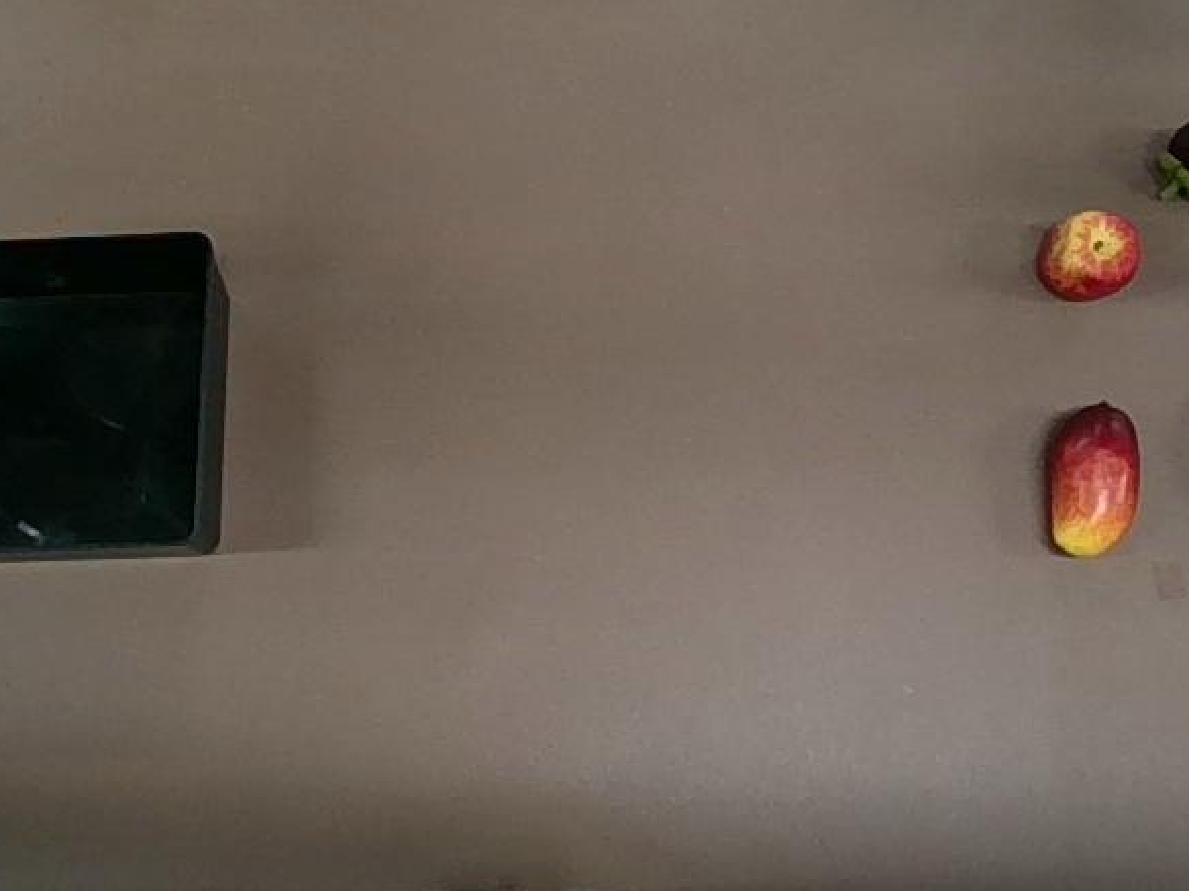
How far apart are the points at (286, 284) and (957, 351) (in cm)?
56.4
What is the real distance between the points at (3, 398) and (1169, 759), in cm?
95.4
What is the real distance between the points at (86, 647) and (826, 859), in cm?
58.1
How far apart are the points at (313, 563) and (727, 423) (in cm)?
35.2
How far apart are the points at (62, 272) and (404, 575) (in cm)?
38.2
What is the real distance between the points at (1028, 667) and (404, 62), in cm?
72.3
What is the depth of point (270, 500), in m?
1.065
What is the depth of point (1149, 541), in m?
1.054
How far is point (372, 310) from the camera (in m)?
1.119
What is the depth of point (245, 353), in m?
1.104
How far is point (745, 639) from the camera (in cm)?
103.0
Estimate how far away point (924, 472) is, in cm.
107.1
